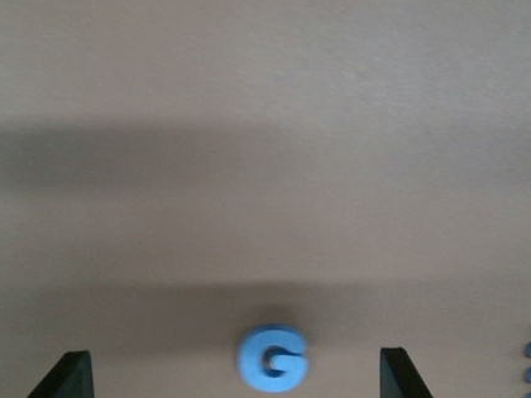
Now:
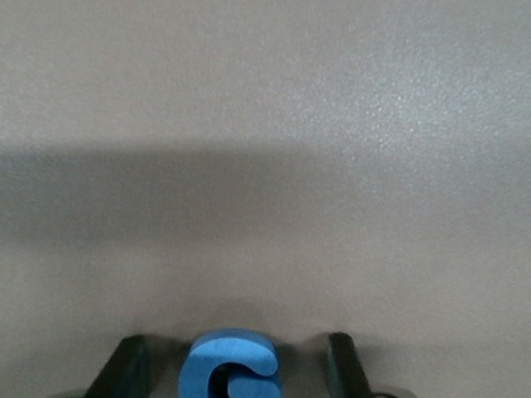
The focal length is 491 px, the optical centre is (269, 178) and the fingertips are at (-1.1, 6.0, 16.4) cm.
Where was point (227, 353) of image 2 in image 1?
[270, 340]
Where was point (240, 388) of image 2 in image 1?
[280, 361]
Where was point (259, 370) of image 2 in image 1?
[292, 349]
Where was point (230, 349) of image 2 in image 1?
[272, 337]
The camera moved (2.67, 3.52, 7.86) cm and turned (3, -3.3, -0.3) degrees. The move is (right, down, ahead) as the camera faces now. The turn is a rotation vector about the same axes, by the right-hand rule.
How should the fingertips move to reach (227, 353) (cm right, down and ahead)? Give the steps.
Same point in image 1: (270, 340)
Lens distortion: small
Corrected for the turn = (270, 340) rotated by (-3, 3.3, 0.3) degrees = (298, 369)
Shift in x = 298 - 227 = 71 px
Pixels from centre = 298 - 269 = 29 px
Depth = (focal length * move right - pixels from centre * move ahead) / shift = (491 * 2.67 - 29 * 7.86) / 71 = (1310.97 - 227.94) / 71 = 1083.03 / 71 = 15.3 cm
Right of the camera = (x - centre x) * depth / focal length = (227 - 269) * 15.3 / 491 = -1.3 cm
Down from the camera = (y - centre y) * depth / focal length = (353 - 178) * 15.3 / 491 = 5.5 cm
Offset = (right, down, depth) - fingertips = (-1.3, 5.5, 15.3) - (-1.1, 6.0, 16.4) = (-0.2, -0.5, -1.1) cm
Would the fingertips close on that exact spot? yes
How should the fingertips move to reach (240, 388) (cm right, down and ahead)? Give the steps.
Same point in image 1: (280, 361)
Lens distortion: small
Corrected for the turn = (280, 361) rotated by (-3, 3.3, 0.3) degrees = (308, 392)
Shift in x = 308 - 240 = 68 px
Pixels from centre = 308 - 269 = 39 px
Depth = (focal length * move right - pixels from centre * move ahead) / shift = (491 * 2.67 - 39 * 7.86) / 68 = (1310.97 - 306.54) / 68 = 1004.43 / 68 = 14.8 cm
Right of the camera = (x - centre x) * depth / focal length = (240 - 269) * 14.8 / 491 = -0.9 cm
Down from the camera = (y - centre y) * depth / focal length = (388 - 178) * 14.8 / 491 = 6.3 cm
Offset = (right, down, depth) - fingertips = (-0.9, 6.3, 14.8) - (-1.1, 6.0, 16.4) = (0.2, 0.3, -1.6) cm
Would the fingertips close on that exact spot? yes
